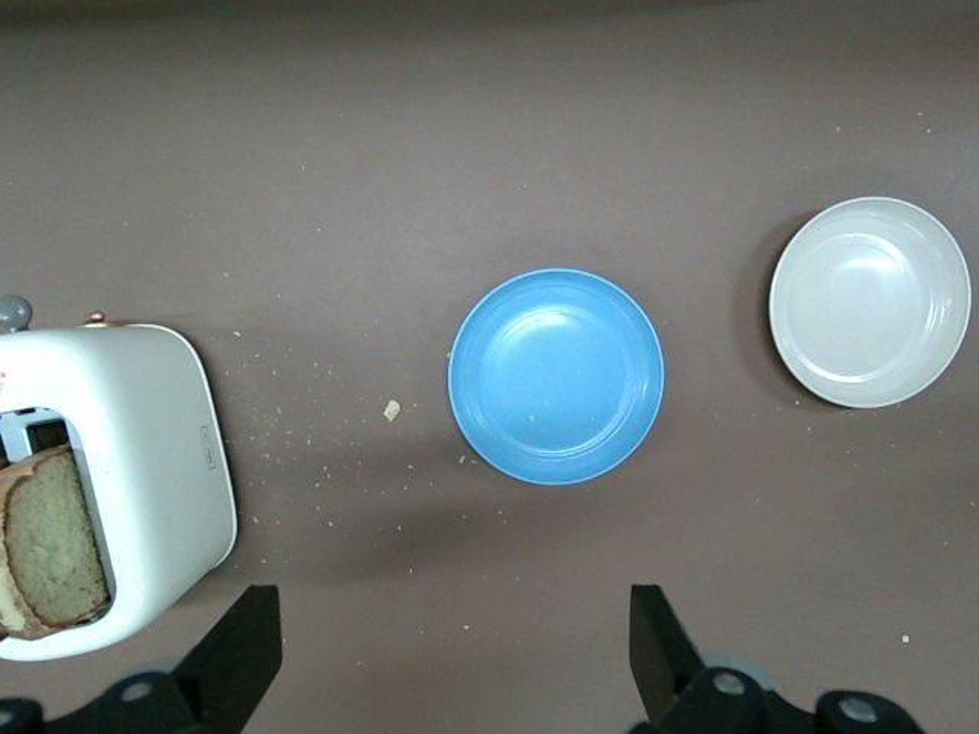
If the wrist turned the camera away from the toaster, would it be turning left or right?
Right
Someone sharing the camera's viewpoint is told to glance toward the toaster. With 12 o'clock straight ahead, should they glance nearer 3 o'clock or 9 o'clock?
9 o'clock
